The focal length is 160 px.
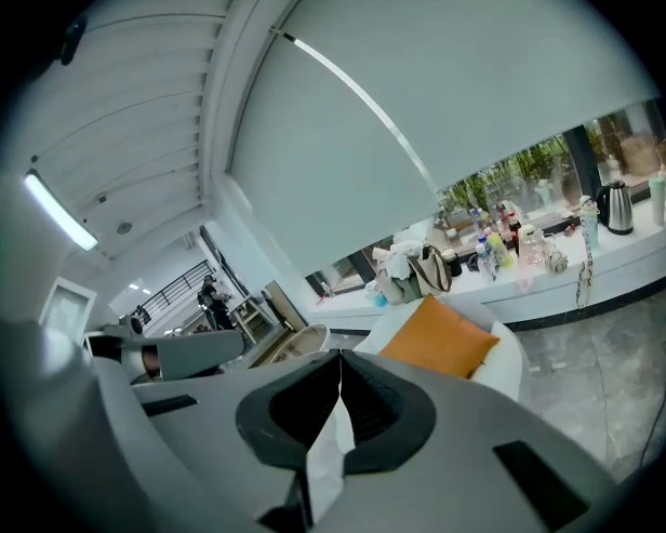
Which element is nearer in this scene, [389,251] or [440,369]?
[440,369]

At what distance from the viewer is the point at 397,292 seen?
97.5 centimetres

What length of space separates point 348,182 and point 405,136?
44.8cm

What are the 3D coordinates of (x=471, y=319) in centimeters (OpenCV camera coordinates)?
(56.7, 21.8, 52.3)

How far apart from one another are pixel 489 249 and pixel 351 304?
1.13 metres

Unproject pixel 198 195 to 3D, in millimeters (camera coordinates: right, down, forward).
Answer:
(-2228, -1172, 2153)

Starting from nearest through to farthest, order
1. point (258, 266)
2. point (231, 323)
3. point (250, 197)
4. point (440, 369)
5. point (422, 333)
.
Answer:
point (440, 369) < point (422, 333) < point (250, 197) < point (258, 266) < point (231, 323)

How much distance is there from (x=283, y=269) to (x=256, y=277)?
96.1 cm

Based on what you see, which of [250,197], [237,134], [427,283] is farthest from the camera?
[250,197]

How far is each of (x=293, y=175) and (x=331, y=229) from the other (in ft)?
1.84

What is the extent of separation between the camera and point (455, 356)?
455 millimetres

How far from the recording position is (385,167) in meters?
0.81

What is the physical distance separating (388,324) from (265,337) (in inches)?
100.35

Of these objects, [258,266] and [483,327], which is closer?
[483,327]

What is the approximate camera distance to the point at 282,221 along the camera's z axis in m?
1.68

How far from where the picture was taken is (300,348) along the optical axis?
4.570ft

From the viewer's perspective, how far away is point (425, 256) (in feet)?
2.47

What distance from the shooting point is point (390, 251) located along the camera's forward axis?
1009mm

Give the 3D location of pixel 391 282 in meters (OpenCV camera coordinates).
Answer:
(0.364, 0.101, 0.968)

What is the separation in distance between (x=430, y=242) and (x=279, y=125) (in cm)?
147.6

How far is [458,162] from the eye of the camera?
57.2 cm

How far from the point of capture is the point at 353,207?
1.09 m

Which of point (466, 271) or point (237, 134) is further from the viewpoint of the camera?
point (237, 134)
